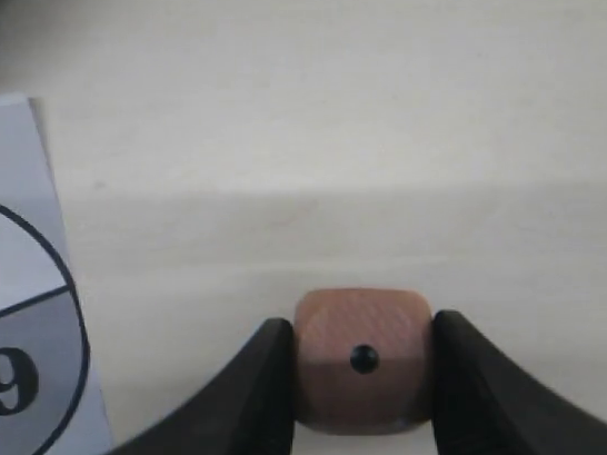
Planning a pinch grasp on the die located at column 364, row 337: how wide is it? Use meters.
0.027
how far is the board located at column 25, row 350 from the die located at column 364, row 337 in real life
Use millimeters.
133
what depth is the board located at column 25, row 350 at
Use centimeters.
18.3
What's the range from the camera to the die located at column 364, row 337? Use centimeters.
11.0
